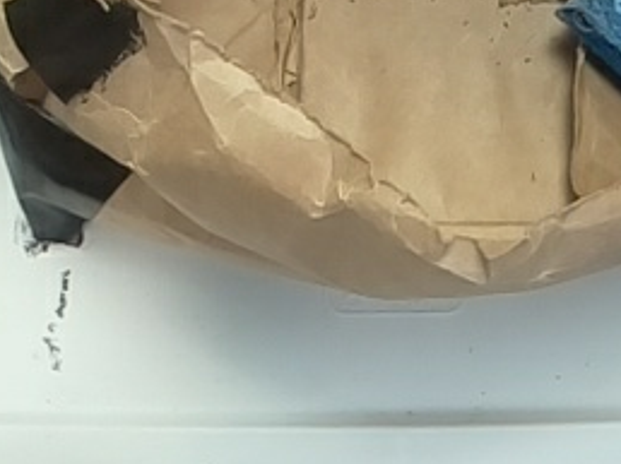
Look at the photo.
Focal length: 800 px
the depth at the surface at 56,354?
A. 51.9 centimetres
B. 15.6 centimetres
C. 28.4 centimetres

C.

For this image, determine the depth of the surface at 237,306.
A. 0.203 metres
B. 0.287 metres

B.

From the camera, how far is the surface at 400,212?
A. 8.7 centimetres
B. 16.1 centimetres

B.

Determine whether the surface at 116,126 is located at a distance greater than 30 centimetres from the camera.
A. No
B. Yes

A.

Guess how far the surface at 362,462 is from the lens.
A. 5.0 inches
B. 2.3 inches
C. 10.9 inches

C.

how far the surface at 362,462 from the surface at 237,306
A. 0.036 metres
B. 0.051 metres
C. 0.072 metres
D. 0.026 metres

C.

